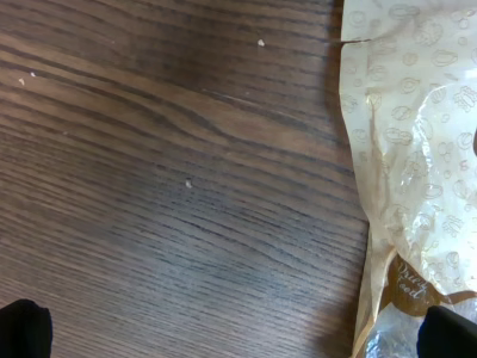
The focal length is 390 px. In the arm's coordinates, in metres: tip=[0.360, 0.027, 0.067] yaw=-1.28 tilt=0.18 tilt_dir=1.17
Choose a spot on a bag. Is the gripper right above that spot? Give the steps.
Bag: pixel (476, 59)
Where the gripper would land: (251, 209)
Error right in the picture: about 0.065 m
Error up in the picture: about 0.062 m
Picture right, in the arm's axes = (cos(yaw), sin(yaw)) = (cos(-1.28), sin(-1.28)) = (0.287, -0.958)
Picture up, in the arm's axes = (-sin(yaw), cos(yaw)) = (0.958, 0.287)
Move = error right * picture right + error up * picture up = 0.065 * (0.287, -0.958) + 0.062 * (0.958, 0.287) = (0.078, -0.044) m
Goal = tip + move = (0.360, 0.027) + (0.078, -0.044) = (0.438, -0.017) m
Distance to move = sqrt(0.078^2 + (-0.044)^2) = 0.090 m
Lined up (within 0.02 m)? 0.090 >= 0.02, so no
